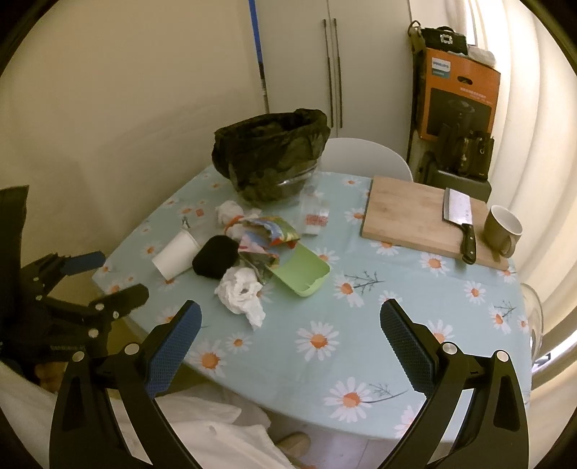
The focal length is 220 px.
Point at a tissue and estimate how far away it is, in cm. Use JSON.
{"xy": [239, 287], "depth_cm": 32.3}
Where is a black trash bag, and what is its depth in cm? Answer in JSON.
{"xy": [267, 155], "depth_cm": 39.6}
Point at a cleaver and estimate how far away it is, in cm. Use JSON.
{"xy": [455, 202], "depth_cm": 44.0}
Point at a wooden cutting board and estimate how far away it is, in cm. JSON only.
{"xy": [403, 212], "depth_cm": 43.8}
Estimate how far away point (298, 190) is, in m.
0.50
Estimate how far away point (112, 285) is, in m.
0.39
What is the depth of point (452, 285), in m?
0.31
